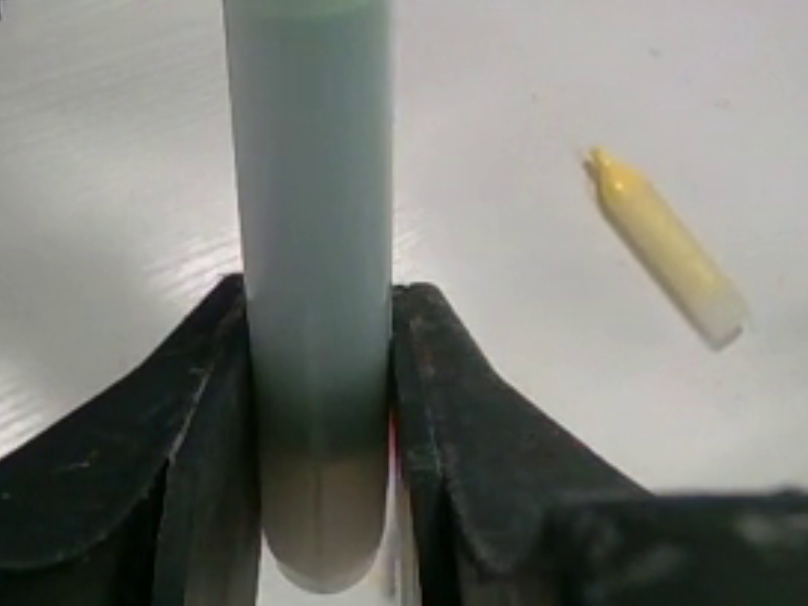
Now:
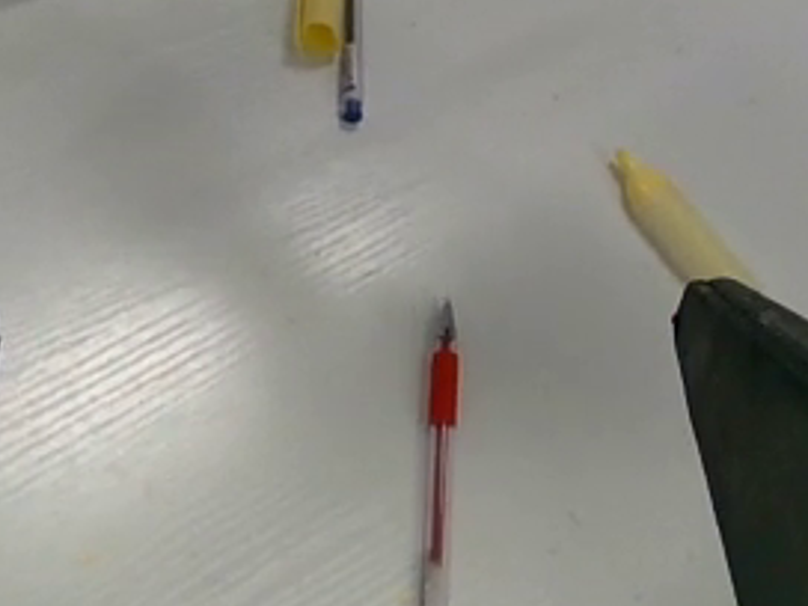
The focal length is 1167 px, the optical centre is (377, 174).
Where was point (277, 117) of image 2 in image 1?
hidden
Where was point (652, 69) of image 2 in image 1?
[629, 71]
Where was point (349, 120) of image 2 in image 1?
hidden
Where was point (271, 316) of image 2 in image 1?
hidden
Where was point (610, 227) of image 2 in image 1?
[584, 222]
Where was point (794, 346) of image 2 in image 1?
on the gripper
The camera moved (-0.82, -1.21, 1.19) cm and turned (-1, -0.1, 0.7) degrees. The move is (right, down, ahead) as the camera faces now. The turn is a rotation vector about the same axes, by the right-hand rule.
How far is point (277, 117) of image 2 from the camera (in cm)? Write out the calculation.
In image 1: hidden, so can't triangulate
Depth ≈ 49.5 cm
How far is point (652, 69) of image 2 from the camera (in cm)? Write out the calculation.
In image 1: (629, 71)
Lens distortion: small
With the camera's turn undone = (629, 71) rotated by (1, 0.1, -0.7) degrees = (630, 47)
Shift in x = 630 - 652 = -22 px
Pixels from centre = 630 - 377 = 253 px
Depth = (focal length × move right - pixels from centre × move ahead) / shift = (1167 × (-0.82) - 253 × 1.19) / (-22) = (-956.94 - 301.07) / (-22) = -1258.01 / (-22) = 57.2 cm
